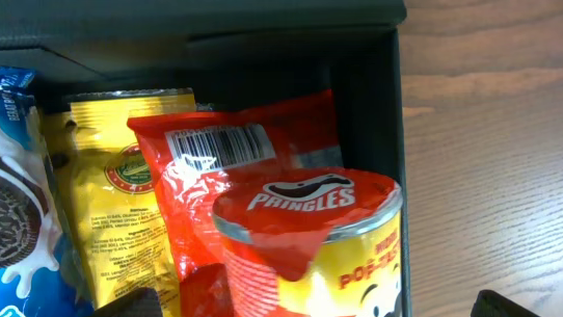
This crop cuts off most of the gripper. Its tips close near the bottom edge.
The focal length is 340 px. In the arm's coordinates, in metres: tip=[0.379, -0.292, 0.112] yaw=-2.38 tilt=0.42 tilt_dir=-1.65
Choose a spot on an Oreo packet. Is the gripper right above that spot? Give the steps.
Oreo packet: pixel (34, 296)
Where the gripper would land: (300, 292)
Error right in the picture ≈ -0.088 m
Error up in the picture ≈ -0.013 m
Picture right, in the arm's axes = (cos(yaw), sin(yaw)) = (cos(-2.38), sin(-2.38)) = (-0.724, -0.690)
Picture up, in the arm's axes = (-sin(yaw), cos(yaw)) = (0.690, -0.724)
Move = error right × picture right + error up × picture up = -0.088 × (-0.724, -0.690) + (-0.013) × (0.690, -0.724) = (0.055, 0.070) m
Target = tip + move = (0.379, -0.292) + (0.055, 0.070) = (0.434, -0.222) m
Length of the move = √(0.055² + 0.070²) = 0.089 m
Lined up (within 0.02 m)? 0.089 ≥ 0.02, so no
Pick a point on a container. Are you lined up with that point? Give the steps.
Container: pixel (309, 222)
Where the gripper would land: (300, 292)
Error right in the picture ≈ 0.003 m
Error up in the picture ≈ 0.021 m
Picture right, in the arm's axes = (cos(yaw), sin(yaw)) = (cos(-2.38), sin(-2.38)) = (-0.724, -0.690)
Picture up, in the arm's axes = (-sin(yaw), cos(yaw)) = (0.690, -0.724)
Move = error right × picture right + error up × picture up = 0.003 × (-0.724, -0.690) + 0.021 × (0.690, -0.724) = (0.012, -0.017) m
Target = tip + move = (0.379, -0.292) + (0.012, -0.017) = (0.391, -0.309) m
Length of the move = √(0.012² + (-0.017)²) = 0.021 m
Lined up (within 0.02 m)? 0.021 ≥ 0.02, so no
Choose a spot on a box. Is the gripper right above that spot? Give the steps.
Box: pixel (259, 52)
Where the gripper would land: (300, 292)
Error right in the picture ≈ -0.003 m
Error up in the picture ≈ 0.080 m
Picture right, in the arm's axes = (cos(yaw), sin(yaw)) = (cos(-2.38), sin(-2.38)) = (-0.724, -0.690)
Picture up, in the arm's axes = (-sin(yaw), cos(yaw)) = (0.690, -0.724)
Move = error right × picture right + error up × picture up = -0.003 × (-0.724, -0.690) + 0.080 × (0.690, -0.724) = (0.057, -0.056) m
Target = tip + move = (0.379, -0.292) + (0.057, -0.056) = (0.436, -0.348) m
Length of the move = √(0.057² + (-0.056)²) = 0.080 m
Lined up (within 0.02 m)? 0.080 ≥ 0.02, so no
